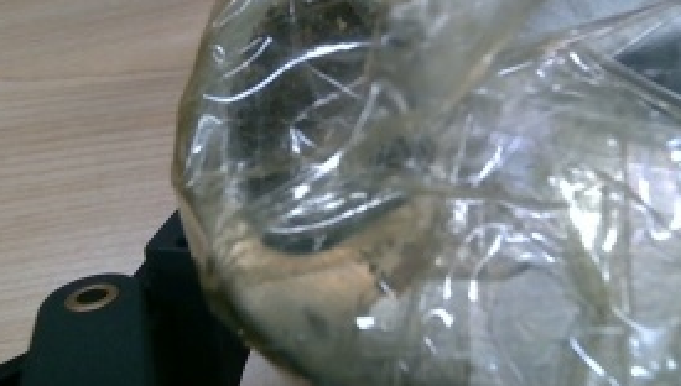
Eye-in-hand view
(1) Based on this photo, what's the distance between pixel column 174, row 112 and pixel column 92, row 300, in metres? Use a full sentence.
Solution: The vector from pixel column 174, row 112 to pixel column 92, row 300 has a length of 0.107 metres.
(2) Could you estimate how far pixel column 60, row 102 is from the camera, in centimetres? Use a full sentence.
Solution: The depth of pixel column 60, row 102 is 17.9 centimetres.
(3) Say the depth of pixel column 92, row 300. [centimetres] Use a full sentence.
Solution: Pixel column 92, row 300 lies at roughly 7.7 centimetres from the camera.
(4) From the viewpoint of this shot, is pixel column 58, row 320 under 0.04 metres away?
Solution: no
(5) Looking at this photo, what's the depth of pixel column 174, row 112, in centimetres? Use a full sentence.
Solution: Measured from the camera, pixel column 174, row 112 is 17.4 centimetres away.
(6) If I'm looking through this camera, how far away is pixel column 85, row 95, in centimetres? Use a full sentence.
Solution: Pixel column 85, row 95 has a depth from the camera of 17.9 centimetres.
